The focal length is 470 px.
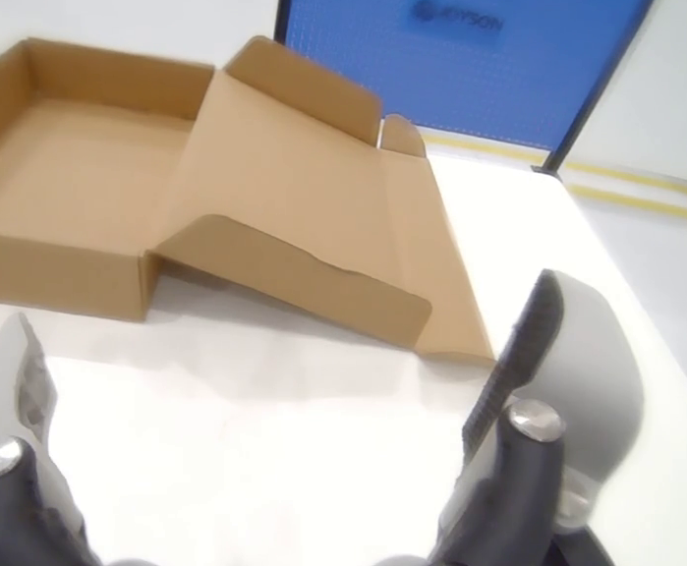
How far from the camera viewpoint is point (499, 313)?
42.8cm

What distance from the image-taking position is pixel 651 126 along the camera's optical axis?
8.559 feet

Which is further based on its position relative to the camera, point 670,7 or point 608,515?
point 670,7

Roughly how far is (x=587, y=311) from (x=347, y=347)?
272mm

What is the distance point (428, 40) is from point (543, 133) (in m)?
0.812

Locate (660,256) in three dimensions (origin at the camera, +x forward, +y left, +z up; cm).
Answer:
(234.3, -145.4, 11.6)

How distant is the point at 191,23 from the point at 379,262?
86.01 inches

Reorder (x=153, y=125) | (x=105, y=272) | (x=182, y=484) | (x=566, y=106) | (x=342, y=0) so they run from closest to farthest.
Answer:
(x=182, y=484) < (x=105, y=272) < (x=153, y=125) < (x=342, y=0) < (x=566, y=106)

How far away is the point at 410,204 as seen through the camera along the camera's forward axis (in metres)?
0.508

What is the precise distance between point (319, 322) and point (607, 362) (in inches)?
11.54

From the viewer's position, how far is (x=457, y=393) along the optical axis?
0.352 m

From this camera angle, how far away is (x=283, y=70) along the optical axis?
1.695ft

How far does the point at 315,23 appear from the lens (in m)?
2.117

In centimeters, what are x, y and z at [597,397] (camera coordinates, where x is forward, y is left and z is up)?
(7.9, -3.9, -1.8)

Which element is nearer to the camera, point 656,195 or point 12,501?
point 12,501

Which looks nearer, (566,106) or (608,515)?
(608,515)

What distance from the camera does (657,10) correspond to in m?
2.228

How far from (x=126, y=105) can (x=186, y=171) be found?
0.804ft

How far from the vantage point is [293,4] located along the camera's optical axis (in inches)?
81.17

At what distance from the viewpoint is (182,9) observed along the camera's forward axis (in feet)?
6.720

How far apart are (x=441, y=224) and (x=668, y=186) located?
298.6cm

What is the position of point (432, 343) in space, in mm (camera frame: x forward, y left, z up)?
(372, -65, -47)

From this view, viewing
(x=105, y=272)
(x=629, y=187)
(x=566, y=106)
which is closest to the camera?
(x=105, y=272)
